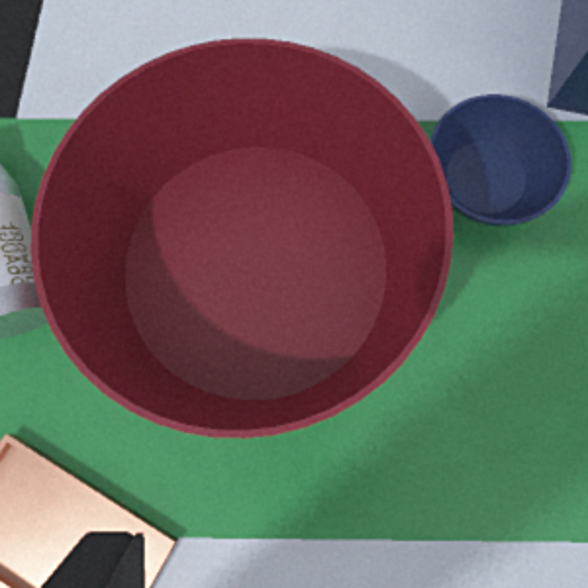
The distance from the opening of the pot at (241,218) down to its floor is 82mm.
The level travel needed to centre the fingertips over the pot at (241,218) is 125mm.
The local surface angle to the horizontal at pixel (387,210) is 76 degrees.
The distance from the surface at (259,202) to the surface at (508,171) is 153mm.
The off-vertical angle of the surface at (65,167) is 10 degrees.
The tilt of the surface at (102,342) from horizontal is 78 degrees.
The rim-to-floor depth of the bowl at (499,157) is 28mm.
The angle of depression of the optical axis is 77 degrees.
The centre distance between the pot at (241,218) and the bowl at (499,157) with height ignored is 151mm.
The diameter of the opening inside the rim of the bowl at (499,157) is 76mm.
